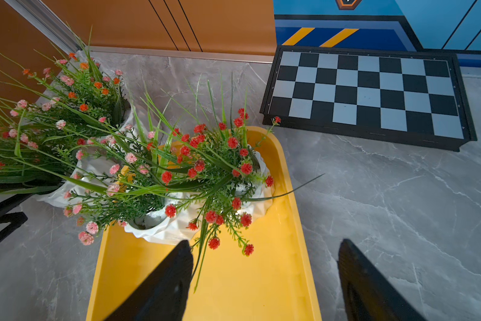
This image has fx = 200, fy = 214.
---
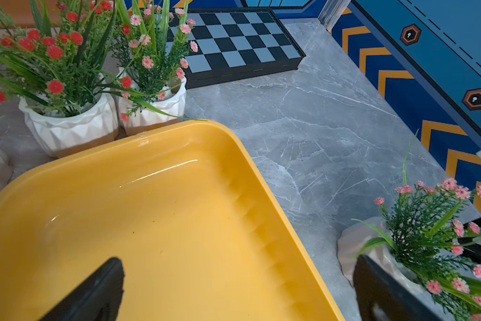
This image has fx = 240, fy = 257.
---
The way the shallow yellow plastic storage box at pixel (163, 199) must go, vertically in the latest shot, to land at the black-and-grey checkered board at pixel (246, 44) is up.
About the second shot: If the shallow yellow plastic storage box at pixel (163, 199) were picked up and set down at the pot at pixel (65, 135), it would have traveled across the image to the left.
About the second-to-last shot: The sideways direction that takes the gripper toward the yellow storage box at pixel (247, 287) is left.
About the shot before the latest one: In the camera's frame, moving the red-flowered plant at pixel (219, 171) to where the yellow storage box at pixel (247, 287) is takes 2.1 cm right, 15.6 cm down and 7.2 cm forward.
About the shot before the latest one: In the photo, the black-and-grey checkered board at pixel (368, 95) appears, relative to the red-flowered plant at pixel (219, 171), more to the right.
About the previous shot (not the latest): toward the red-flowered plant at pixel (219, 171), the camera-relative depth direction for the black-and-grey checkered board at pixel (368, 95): closer
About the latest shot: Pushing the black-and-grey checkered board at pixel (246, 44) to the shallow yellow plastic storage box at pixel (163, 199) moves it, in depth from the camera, closer
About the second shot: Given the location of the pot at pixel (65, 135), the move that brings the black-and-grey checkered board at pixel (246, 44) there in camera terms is 19.8 cm left, 16.8 cm down and 21.7 cm back.
